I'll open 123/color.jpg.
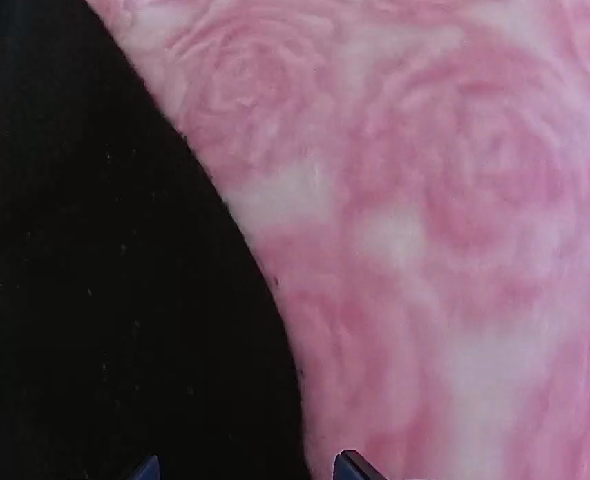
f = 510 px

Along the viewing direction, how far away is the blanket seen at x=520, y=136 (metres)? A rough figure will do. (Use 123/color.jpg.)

The range from the camera to the blanket seen at x=520, y=136 is 0.20 m.

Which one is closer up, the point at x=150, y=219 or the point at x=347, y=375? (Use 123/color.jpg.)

In the comparison between the point at x=150, y=219 and the point at x=347, y=375, the closer to the camera is the point at x=347, y=375.

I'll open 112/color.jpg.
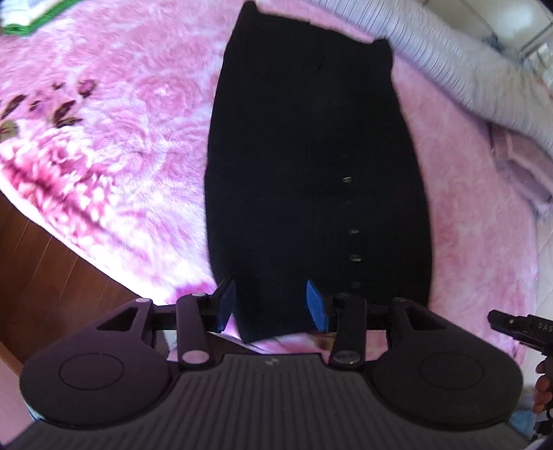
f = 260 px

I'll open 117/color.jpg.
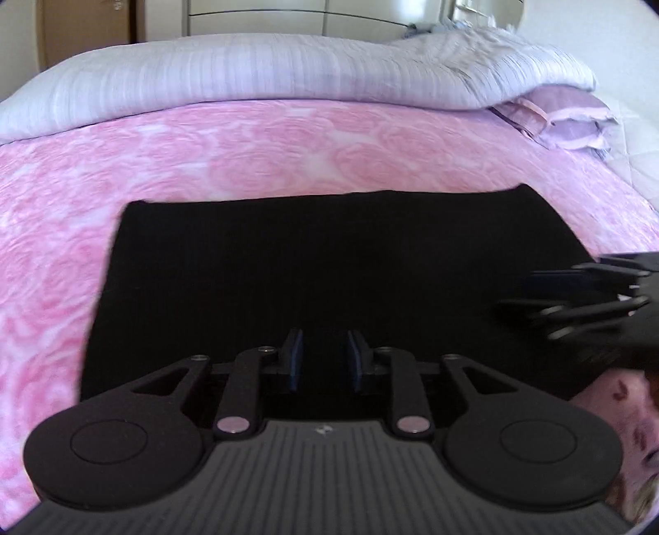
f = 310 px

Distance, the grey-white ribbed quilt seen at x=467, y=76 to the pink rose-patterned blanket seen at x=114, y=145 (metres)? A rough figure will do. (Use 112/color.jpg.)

distance from the grey-white ribbed quilt seen at x=467, y=76 to the pink rose-patterned blanket seen at x=114, y=145 is roughly 0.96 m

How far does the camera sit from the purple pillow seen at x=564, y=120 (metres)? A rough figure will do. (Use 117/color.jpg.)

The photo places the purple pillow seen at x=564, y=120 at a depth of 0.61 m.

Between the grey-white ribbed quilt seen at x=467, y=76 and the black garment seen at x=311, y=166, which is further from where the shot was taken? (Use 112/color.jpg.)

Comparing how far the black garment seen at x=311, y=166 and the grey-white ribbed quilt seen at x=467, y=76 are from the camera, the farther is the grey-white ribbed quilt.

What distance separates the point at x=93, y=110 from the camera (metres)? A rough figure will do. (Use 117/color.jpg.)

From the lens, the point at x=93, y=110 is about 0.44 m away.

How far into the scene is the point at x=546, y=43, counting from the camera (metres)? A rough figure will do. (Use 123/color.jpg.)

The camera sees the point at x=546, y=43 at a depth of 0.21 m.

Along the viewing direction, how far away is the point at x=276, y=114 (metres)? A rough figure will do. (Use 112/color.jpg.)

The z-distance from the camera to the point at x=276, y=114 is 0.39 m.

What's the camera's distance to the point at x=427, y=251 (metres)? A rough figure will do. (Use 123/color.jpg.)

Judging by eye, the point at x=427, y=251 is 0.19 m from the camera.

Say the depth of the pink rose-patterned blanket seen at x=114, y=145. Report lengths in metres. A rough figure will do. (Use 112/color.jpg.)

From the lens, the pink rose-patterned blanket seen at x=114, y=145 is about 0.30 m away.

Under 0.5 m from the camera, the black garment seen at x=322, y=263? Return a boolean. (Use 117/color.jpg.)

true

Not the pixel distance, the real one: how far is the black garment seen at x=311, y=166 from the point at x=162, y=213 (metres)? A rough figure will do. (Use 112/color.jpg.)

The straight-line distance between the black garment seen at x=311, y=166 and the point at x=162, y=213 is 0.22 m.

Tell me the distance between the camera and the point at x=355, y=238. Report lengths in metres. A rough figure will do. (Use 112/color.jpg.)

Looking through the camera, the point at x=355, y=238 is about 0.36 m away.

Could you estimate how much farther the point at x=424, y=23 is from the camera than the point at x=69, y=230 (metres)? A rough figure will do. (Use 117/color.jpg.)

The depth of the point at x=424, y=23 minus the depth of the point at x=69, y=230 comes out to 1.13 m.

